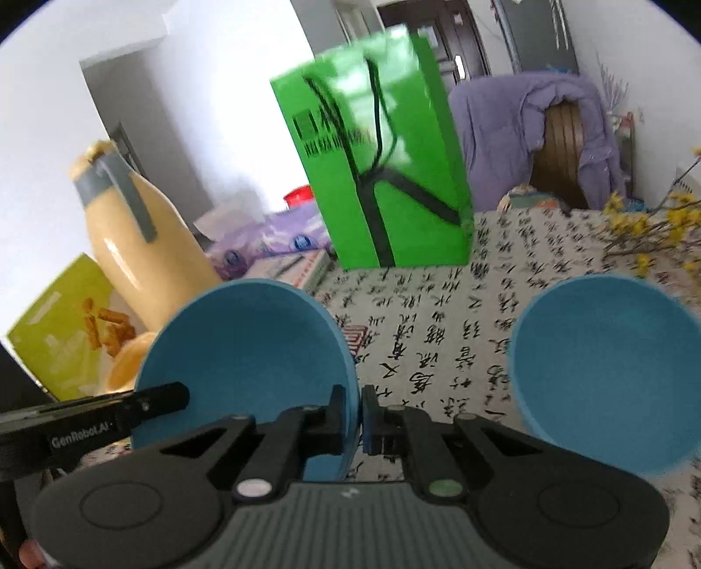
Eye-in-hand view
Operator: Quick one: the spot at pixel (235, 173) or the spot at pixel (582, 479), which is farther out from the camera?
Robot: the spot at pixel (235, 173)
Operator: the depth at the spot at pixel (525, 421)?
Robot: 13.9 cm
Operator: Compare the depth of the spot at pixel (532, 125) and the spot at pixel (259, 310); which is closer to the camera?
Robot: the spot at pixel (259, 310)
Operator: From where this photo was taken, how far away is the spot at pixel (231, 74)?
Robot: 212.6 cm
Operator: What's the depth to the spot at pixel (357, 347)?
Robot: 31.8 cm
